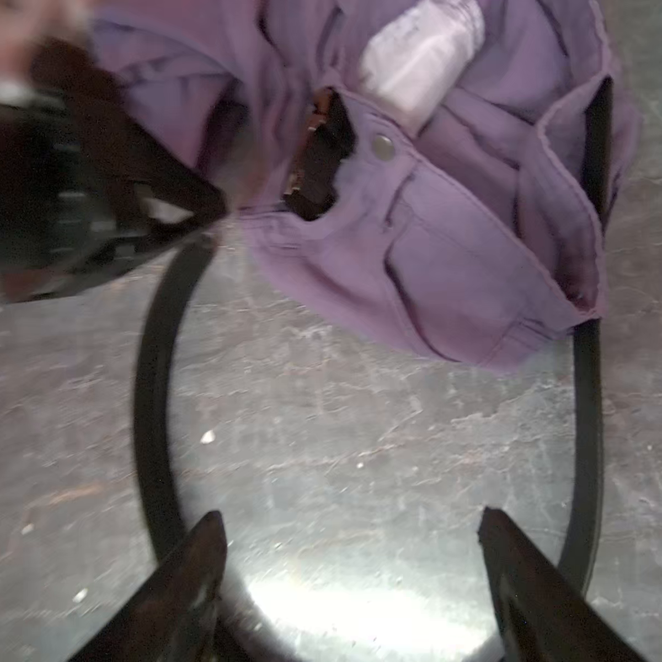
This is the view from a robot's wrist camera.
**How wide is the buckle, for grasping purposes?**
Around 0.032m.

**depth of the buckle**
Around 0.273m.

